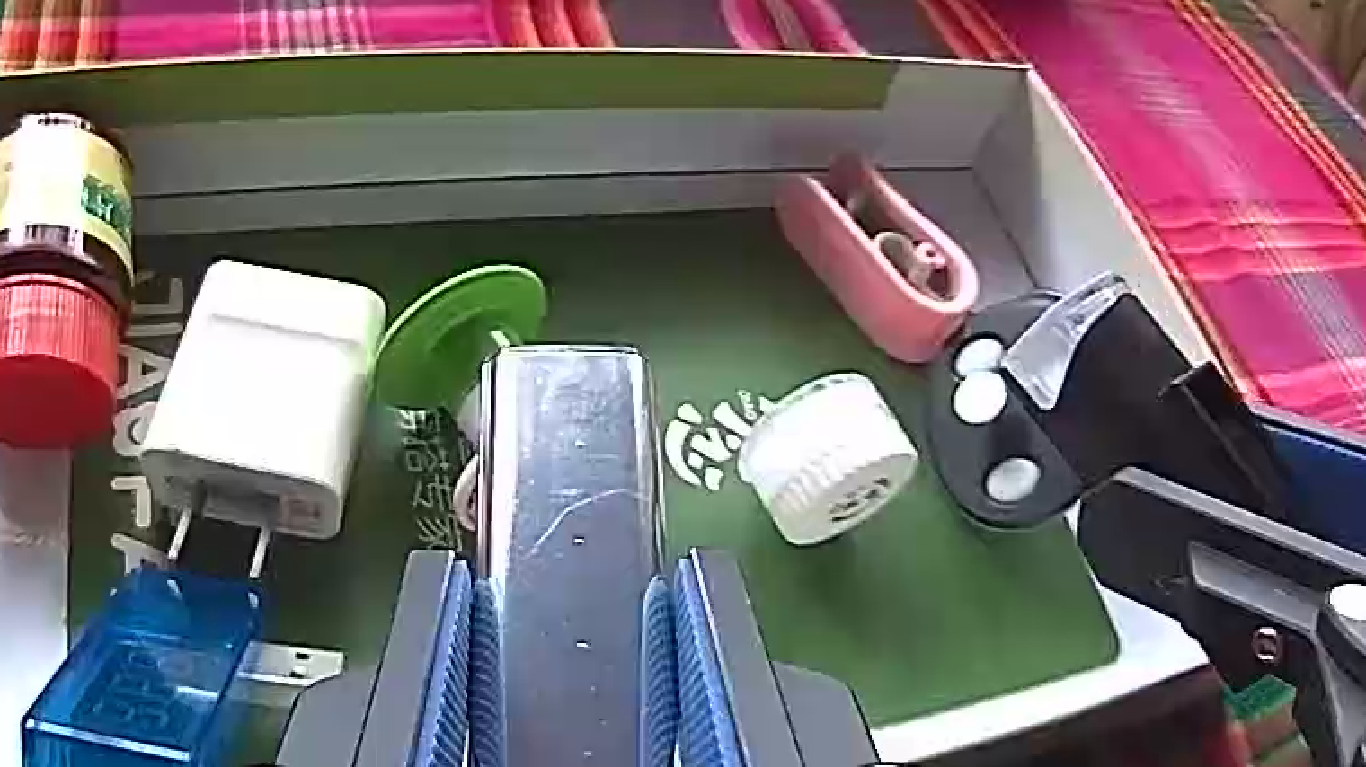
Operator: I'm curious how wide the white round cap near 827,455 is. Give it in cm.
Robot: Best guess: 2.7 centimeters.
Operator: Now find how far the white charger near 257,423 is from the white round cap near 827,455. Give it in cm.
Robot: 9.3 centimeters or so.
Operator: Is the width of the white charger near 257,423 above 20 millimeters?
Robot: yes
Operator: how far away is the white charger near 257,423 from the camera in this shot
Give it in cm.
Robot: That's 17.0 centimeters.
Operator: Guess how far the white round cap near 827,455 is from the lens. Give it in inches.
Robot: Approximately 7.1 inches.
